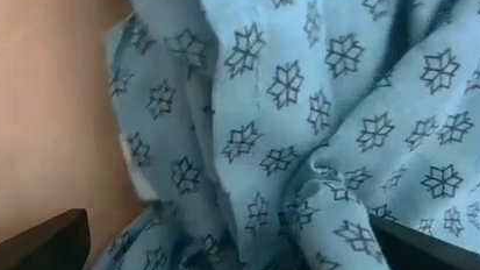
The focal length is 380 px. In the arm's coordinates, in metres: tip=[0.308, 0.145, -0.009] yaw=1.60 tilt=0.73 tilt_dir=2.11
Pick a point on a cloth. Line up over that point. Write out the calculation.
Cloth: pixel (335, 73)
Where the gripper would land: (221, 222)
Offset right in the image ≈ 0.015 m
Offset up in the image ≈ 0.042 m
Image right, in the arm's axes = (cos(yaw), sin(yaw)) = (cos(1.60), sin(1.60)) = (-0.029, 1.000)
Image up, in the arm's axes = (-sin(yaw), cos(yaw)) = (-1.000, -0.029)
Move = offset right × image right + offset up × image up = 0.015 × (-0.029, 1.000) + 0.042 × (-1.000, -0.029) = (-0.042, 0.014) m
Target = tip + move = (0.308, 0.145) + (-0.042, 0.014) = (0.266, 0.159) m
Length of the move = √((-0.042)² + 0.014²) = 0.044 m
Lined up to begin with (within 0.02 m)? 0.044 ≥ 0.02, so no
